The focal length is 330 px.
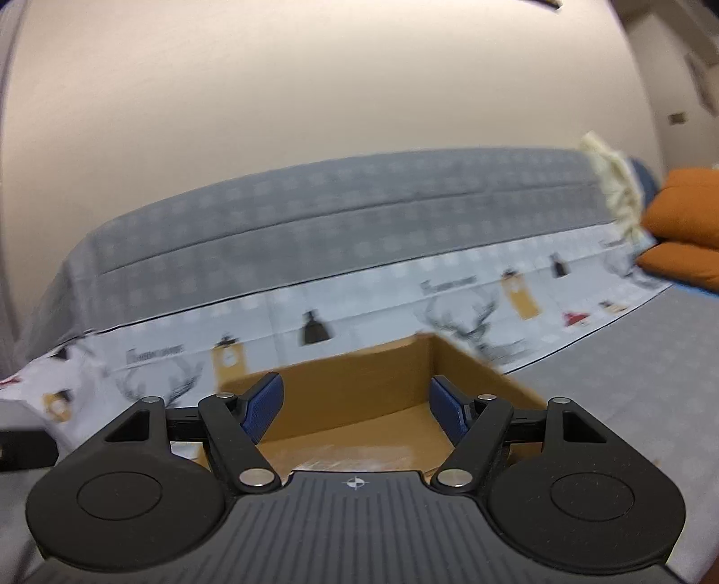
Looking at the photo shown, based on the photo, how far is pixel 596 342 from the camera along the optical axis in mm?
526

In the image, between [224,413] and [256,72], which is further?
[256,72]

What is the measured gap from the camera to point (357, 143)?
0.81m

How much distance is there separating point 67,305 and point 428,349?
0.75 m

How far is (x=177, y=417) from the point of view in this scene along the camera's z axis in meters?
0.08

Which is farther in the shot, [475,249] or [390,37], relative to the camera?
[390,37]

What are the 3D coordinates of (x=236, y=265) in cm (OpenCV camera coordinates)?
(-23.7, -6.9, 62.8)

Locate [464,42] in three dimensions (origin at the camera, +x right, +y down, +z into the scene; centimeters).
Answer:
(36.0, -86.4, 83.5)

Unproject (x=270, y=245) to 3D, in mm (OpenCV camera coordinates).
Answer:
(-171, -110, 644)

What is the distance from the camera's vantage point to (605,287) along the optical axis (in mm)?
723

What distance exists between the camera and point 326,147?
0.80 meters

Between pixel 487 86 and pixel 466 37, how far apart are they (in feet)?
0.69

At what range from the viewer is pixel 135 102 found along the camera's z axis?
2.194ft

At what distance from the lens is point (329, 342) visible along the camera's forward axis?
60.9cm

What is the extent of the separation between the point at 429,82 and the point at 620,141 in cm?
95.8

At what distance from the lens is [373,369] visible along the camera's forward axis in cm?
41.8

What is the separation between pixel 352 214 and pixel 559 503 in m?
0.67

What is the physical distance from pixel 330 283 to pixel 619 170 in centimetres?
107.0

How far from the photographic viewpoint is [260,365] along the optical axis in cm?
58.1

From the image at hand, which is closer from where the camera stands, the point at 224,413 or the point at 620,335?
the point at 224,413

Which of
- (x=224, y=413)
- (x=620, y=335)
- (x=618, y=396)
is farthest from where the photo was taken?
(x=620, y=335)

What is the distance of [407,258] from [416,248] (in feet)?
0.10

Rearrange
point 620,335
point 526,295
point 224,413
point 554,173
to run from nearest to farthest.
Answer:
point 224,413 → point 620,335 → point 526,295 → point 554,173
